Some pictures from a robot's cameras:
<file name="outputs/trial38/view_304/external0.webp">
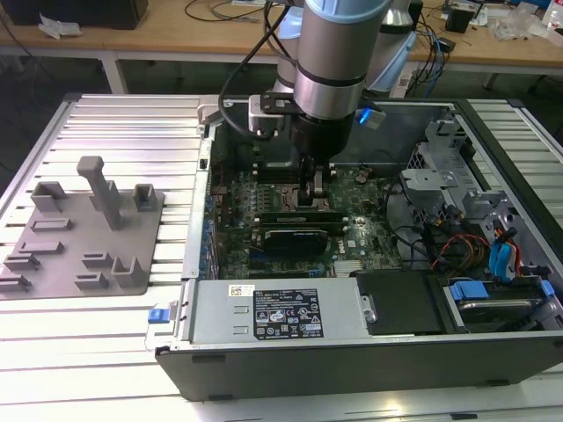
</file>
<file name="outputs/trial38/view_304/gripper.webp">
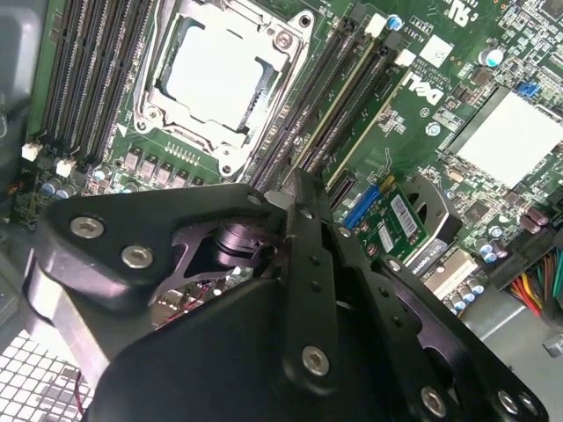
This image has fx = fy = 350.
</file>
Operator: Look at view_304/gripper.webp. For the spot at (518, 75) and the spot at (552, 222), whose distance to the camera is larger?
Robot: spot at (552, 222)
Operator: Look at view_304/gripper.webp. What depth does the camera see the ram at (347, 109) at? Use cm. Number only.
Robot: 19.4
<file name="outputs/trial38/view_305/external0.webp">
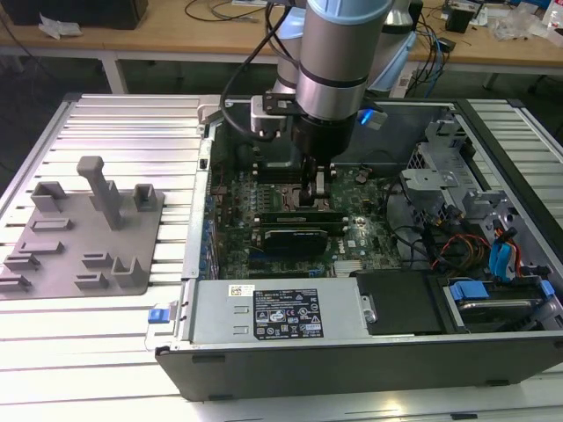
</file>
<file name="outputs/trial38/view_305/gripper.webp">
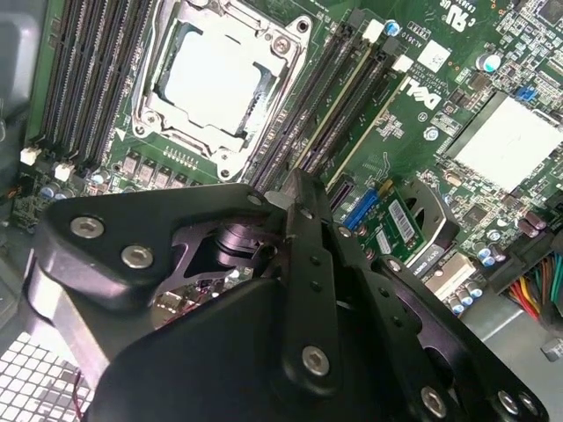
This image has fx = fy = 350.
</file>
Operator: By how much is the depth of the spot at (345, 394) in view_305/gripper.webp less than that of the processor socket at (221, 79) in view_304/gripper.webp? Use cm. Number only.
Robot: 11.9
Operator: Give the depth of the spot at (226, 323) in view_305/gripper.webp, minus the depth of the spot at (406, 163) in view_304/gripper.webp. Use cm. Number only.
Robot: -14.1
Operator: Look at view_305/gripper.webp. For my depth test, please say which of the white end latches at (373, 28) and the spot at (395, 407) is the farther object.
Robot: white end latches at (373, 28)
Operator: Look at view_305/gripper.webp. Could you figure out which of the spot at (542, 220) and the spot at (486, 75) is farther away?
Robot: spot at (542, 220)
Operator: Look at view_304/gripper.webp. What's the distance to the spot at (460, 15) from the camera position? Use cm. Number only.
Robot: 17.1
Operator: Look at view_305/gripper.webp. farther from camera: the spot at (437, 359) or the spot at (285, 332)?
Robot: spot at (437, 359)
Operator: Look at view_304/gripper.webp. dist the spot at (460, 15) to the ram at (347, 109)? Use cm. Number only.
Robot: 7.0
